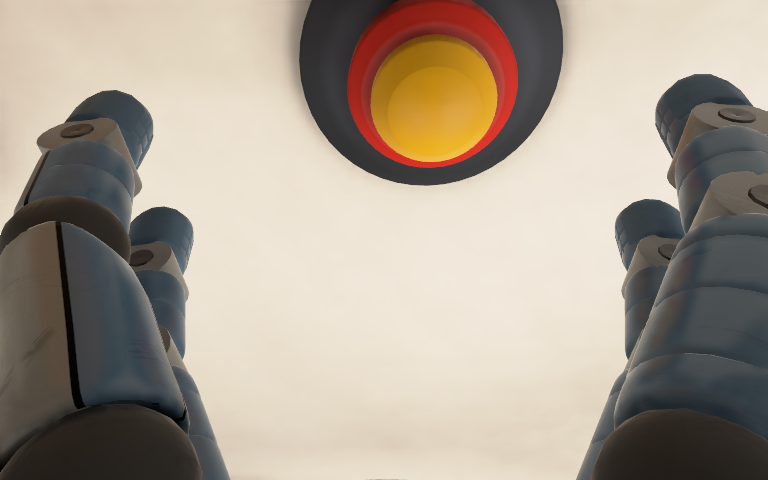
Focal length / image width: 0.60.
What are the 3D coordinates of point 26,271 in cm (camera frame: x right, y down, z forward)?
(-4.9, 0.4, 6.3)

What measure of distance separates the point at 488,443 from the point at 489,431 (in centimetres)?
2.2

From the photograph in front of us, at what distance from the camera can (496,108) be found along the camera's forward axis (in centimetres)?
20.0

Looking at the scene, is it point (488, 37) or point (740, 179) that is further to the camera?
point (488, 37)

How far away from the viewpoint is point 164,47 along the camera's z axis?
0.748 ft

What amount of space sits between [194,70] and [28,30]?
79 mm

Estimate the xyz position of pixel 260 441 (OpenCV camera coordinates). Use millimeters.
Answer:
(-123, 200, 461)

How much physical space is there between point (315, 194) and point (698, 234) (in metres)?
0.229

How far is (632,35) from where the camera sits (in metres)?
0.219

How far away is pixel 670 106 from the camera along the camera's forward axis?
11.2cm

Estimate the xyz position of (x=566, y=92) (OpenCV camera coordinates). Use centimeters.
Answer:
(9.3, -7.5, 23.6)

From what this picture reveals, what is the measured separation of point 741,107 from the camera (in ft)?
0.325

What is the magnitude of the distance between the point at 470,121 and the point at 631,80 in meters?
0.106

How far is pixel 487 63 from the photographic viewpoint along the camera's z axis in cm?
18.7

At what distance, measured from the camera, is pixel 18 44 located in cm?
22.9

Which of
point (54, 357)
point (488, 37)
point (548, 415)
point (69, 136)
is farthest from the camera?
point (548, 415)

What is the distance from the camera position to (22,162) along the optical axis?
0.889 feet

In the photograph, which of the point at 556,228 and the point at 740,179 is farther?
the point at 556,228

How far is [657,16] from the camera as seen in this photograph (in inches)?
8.40

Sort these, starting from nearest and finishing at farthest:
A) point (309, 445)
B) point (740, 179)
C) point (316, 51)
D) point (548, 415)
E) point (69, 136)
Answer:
point (740, 179) < point (69, 136) < point (316, 51) < point (548, 415) < point (309, 445)

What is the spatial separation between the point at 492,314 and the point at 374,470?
10.22 inches

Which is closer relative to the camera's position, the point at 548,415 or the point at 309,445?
the point at 548,415

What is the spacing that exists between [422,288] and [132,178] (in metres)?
0.242
